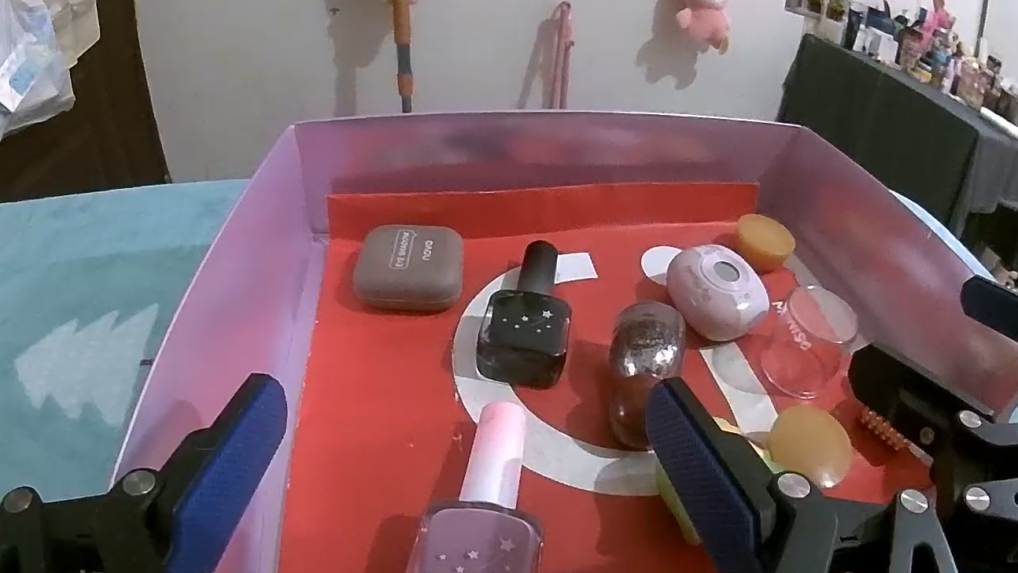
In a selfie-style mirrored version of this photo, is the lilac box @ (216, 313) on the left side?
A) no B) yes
A
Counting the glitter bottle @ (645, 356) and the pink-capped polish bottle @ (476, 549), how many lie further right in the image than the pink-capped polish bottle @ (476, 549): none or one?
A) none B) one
B
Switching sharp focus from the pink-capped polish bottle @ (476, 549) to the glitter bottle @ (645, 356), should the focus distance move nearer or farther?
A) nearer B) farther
B
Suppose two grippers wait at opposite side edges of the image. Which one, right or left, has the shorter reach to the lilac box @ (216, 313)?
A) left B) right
A
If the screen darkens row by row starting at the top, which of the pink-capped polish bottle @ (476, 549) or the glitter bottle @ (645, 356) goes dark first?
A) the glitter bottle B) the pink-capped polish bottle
A
